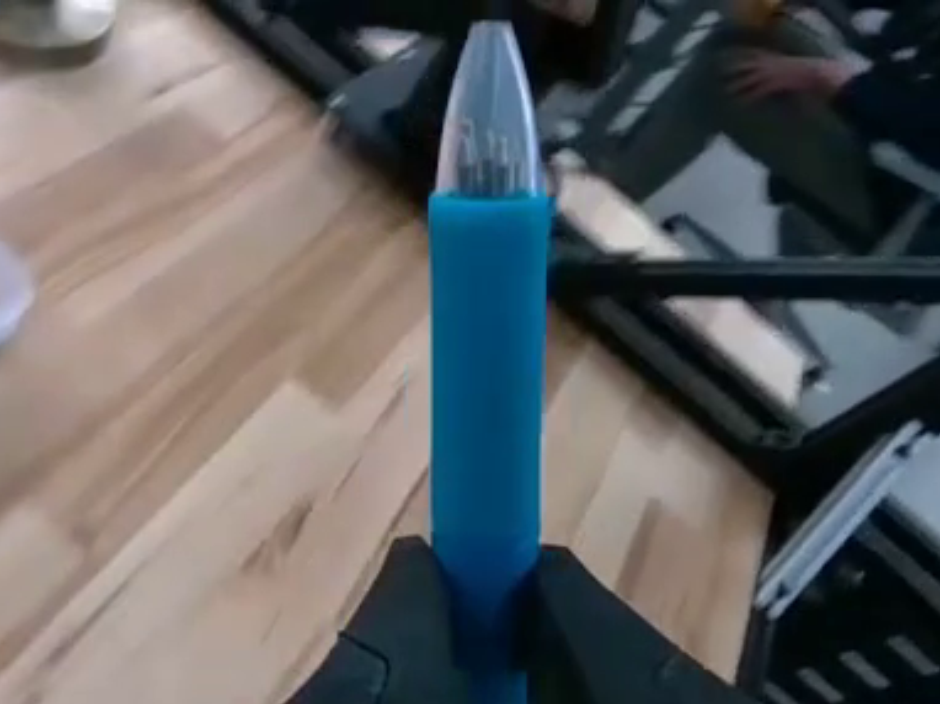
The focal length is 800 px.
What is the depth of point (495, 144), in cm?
7.9
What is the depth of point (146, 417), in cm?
37.8
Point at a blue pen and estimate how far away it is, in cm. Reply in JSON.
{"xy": [490, 210], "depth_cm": 8.0}
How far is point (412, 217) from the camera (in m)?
0.550
